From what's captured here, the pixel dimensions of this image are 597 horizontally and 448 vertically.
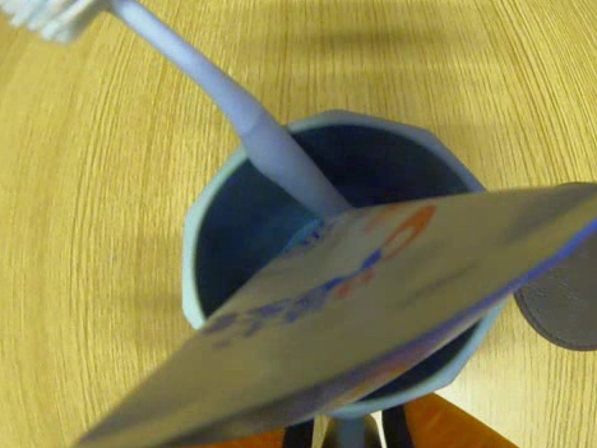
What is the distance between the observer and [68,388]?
186mm

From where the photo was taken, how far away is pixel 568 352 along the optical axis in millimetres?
157

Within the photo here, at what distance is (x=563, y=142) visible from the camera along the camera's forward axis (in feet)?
0.59

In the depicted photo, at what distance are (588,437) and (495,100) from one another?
212mm

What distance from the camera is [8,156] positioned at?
22.7 centimetres

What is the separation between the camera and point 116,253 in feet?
0.65

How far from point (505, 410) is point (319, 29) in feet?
0.83

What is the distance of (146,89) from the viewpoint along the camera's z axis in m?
0.22

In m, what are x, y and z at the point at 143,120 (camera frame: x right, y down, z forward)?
(-0.090, -0.066, 0.216)

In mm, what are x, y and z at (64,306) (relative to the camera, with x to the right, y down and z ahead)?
(-132, 51, 197)

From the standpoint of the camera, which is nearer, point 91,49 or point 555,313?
point 555,313

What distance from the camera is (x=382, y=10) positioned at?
21.4 centimetres

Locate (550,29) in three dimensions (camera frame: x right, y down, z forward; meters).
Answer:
(0.155, -0.141, 0.194)

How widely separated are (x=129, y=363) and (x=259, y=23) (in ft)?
0.75

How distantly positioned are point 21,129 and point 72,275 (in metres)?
0.13

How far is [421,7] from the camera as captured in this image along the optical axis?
0.21 meters

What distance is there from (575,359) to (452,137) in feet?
0.47

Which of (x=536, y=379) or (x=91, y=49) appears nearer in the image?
(x=536, y=379)

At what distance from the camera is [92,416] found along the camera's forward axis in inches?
7.24

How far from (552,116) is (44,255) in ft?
0.98
